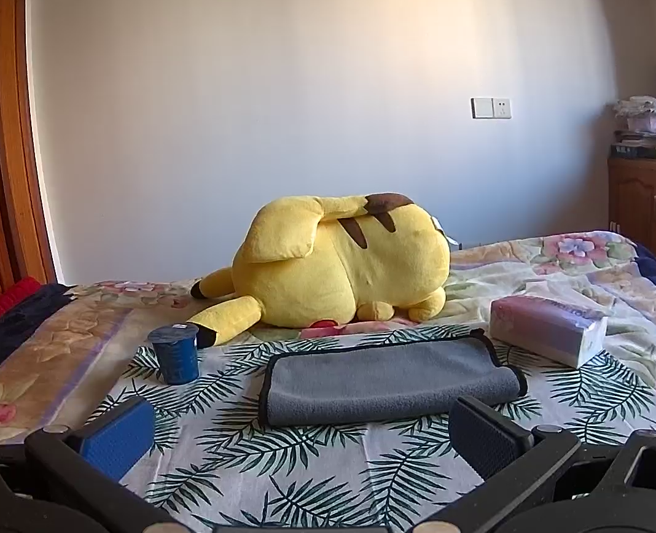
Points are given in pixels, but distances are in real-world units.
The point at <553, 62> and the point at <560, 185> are 0.54 m apart.
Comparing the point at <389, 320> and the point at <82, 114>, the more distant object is the point at <82, 114>.
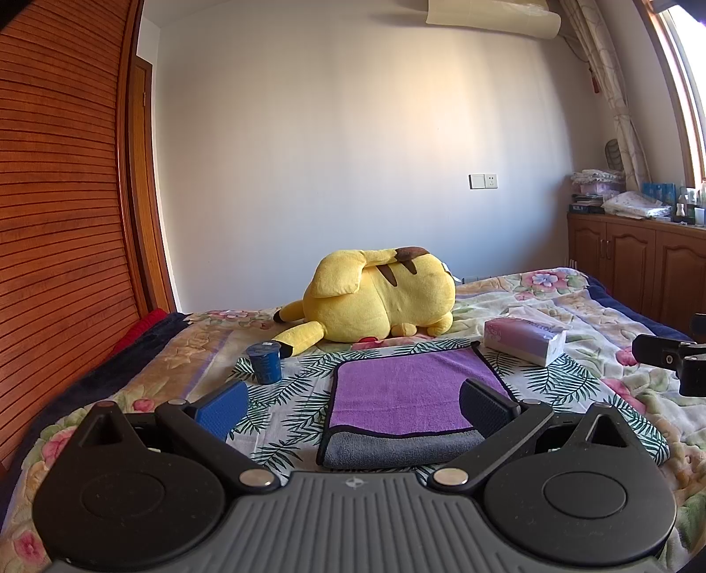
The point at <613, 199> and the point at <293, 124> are 1.80 m apart.
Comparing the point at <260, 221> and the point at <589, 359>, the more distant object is the point at <260, 221>.
